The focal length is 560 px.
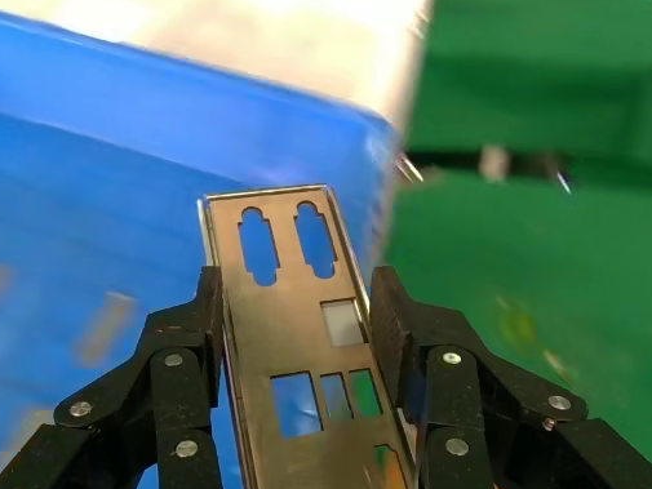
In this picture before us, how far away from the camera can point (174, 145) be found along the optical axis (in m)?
0.355

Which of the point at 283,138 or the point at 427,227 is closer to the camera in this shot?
the point at 283,138

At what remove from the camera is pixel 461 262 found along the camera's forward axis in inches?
27.66

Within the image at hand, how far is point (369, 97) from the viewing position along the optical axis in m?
0.456

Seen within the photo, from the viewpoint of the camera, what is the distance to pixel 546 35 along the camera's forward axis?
118.5 centimetres

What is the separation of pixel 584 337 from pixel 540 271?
98mm

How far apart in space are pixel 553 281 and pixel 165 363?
0.639 m

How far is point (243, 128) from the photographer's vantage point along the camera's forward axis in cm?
33.8

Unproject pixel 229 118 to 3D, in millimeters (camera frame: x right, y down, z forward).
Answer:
(-59, -76, 335)

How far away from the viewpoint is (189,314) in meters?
0.136

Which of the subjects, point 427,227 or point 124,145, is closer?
point 124,145

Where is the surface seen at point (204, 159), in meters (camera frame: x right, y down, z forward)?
(-0.078, -0.055, 0.357)

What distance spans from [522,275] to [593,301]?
3.07 inches

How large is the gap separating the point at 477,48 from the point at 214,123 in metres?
0.935

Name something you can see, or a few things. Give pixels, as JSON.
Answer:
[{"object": "plate", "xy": [298, 394]}]

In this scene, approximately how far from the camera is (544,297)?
66.4 cm

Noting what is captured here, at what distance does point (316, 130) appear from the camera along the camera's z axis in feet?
1.079
